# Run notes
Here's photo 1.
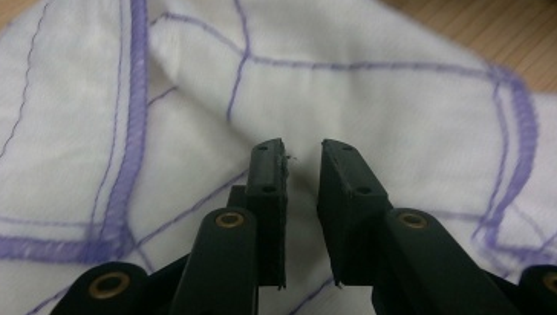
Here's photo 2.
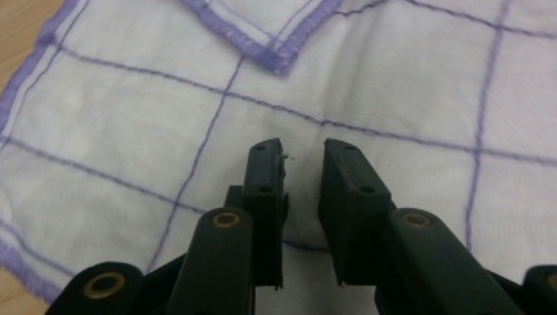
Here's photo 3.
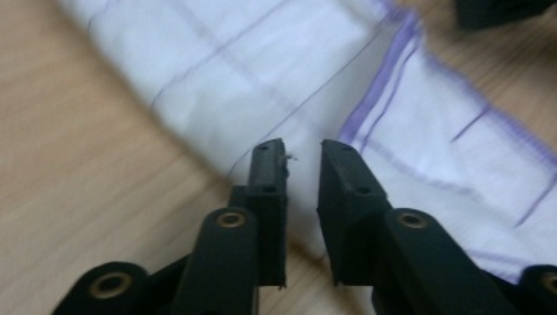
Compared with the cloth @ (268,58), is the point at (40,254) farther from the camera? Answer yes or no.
no
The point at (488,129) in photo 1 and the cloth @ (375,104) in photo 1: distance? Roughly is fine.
about 5 cm
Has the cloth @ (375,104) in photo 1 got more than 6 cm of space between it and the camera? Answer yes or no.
yes
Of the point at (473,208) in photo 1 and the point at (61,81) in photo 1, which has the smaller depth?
the point at (473,208) in photo 1
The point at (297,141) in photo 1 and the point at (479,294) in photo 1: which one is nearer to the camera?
the point at (479,294) in photo 1
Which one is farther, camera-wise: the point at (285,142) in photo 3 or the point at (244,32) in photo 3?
the point at (244,32) in photo 3
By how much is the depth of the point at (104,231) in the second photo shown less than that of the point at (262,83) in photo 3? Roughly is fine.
2 cm
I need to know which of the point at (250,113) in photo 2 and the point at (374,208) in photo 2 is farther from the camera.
the point at (250,113) in photo 2
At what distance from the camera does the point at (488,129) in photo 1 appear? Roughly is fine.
about 12 cm
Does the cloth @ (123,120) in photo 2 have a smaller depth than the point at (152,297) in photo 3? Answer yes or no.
no
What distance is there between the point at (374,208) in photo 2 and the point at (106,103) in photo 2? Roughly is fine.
about 12 cm
